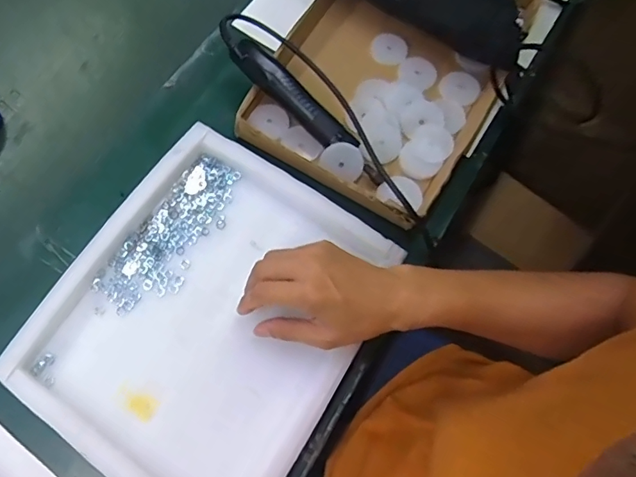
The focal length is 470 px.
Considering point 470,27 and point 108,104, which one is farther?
point 470,27

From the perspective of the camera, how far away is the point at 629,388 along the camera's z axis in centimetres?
34.7

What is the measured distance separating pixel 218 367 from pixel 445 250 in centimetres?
75.0

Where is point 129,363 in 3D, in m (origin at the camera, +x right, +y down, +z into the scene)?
(-0.196, 0.130, 0.460)

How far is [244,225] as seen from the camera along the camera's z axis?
53.7cm

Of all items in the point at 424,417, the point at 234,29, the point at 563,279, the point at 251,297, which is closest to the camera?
the point at 251,297

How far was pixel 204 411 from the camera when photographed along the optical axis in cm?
46.4

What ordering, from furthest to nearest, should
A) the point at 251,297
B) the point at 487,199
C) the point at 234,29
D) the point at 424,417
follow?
the point at 487,199 > the point at 234,29 > the point at 424,417 > the point at 251,297

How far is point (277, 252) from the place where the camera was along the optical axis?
476 mm

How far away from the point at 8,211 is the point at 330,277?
39.6 cm

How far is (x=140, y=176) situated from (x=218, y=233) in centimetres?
13.4

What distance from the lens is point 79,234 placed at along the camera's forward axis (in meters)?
0.51

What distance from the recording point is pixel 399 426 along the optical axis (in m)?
0.58

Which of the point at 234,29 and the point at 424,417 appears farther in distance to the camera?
the point at 234,29

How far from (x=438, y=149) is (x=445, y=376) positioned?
28.4 cm

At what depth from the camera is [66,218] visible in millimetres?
515

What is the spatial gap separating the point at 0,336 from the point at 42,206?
0.521ft

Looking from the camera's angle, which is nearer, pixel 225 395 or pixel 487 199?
pixel 225 395

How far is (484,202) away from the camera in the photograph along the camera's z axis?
113.2cm

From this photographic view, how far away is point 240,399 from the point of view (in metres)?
0.47

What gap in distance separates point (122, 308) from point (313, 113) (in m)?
0.32

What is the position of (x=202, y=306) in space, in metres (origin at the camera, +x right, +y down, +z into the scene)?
(-0.127, 0.074, 0.497)

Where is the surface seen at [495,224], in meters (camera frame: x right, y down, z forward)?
(0.386, -0.033, 1.155)
